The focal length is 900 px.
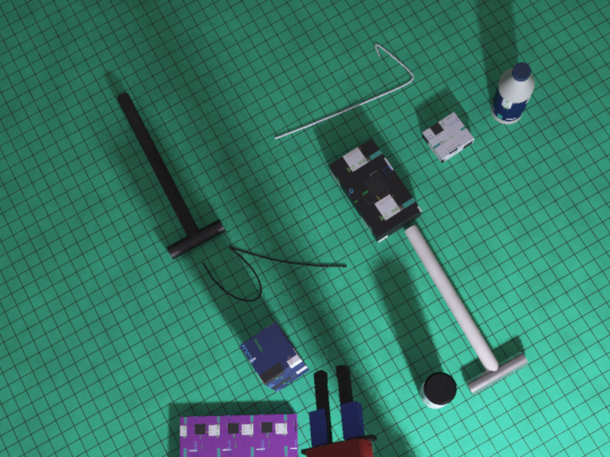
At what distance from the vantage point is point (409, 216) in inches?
63.26

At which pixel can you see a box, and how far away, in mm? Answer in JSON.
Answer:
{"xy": [375, 190], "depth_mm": 1623}

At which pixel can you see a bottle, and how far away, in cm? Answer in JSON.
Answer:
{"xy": [513, 93], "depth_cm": 155.0}

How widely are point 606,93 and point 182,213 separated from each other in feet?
2.69

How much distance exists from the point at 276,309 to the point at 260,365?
230mm

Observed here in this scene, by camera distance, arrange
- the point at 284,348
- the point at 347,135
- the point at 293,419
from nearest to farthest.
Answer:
the point at 284,348, the point at 293,419, the point at 347,135

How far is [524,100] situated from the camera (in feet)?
5.14

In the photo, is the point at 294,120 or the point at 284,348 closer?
the point at 284,348

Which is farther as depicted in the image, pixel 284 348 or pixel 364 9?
pixel 364 9

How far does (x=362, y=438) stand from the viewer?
1.16 meters

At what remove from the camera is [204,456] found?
155.4cm

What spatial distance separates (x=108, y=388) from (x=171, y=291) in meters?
0.21

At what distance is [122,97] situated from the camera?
5.644 feet

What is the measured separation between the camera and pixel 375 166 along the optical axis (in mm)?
1634

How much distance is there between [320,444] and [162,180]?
68.1 cm

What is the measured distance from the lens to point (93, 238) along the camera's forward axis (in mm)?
1684

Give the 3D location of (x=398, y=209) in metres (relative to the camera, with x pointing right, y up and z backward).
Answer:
(0.167, 0.035, -1.612)

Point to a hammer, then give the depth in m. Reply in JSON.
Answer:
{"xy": [169, 186], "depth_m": 1.670}

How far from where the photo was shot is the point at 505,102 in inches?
62.53

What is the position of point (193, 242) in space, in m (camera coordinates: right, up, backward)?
(-0.203, -0.026, -1.642)
